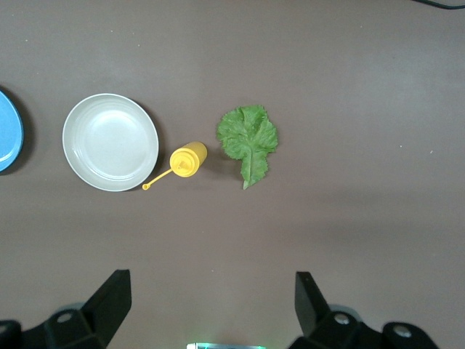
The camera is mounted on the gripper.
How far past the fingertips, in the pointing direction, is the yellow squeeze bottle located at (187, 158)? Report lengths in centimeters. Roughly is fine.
About 28 centimeters
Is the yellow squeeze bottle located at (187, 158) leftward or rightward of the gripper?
Left
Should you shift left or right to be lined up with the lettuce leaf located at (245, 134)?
Right
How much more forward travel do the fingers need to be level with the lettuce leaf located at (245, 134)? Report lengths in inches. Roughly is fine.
About 16 inches
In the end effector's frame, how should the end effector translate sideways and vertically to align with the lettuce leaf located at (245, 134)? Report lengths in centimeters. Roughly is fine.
4 centimeters right, 10 centimeters up
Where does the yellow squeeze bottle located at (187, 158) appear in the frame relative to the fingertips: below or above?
Above
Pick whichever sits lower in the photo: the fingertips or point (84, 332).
Point (84, 332)
